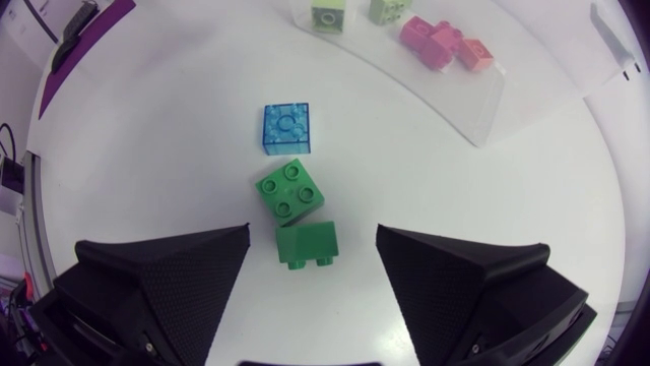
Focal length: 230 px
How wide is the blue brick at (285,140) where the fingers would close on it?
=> roughly 1.2 inches
